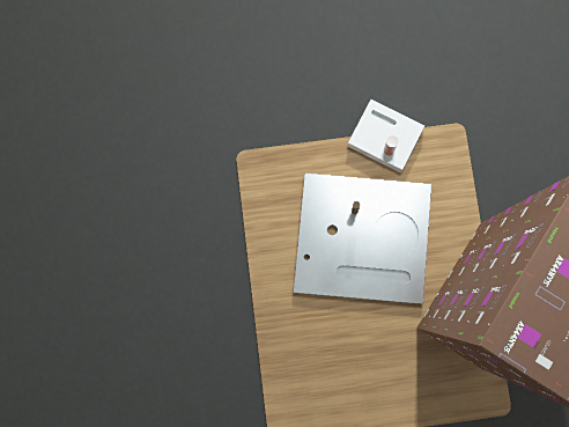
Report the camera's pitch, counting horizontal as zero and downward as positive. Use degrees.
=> 79
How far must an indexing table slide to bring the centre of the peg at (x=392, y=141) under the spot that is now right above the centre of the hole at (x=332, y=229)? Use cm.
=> 11.6
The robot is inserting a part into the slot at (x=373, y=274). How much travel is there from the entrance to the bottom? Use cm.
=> 0.6
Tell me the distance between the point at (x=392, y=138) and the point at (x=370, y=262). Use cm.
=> 14.3
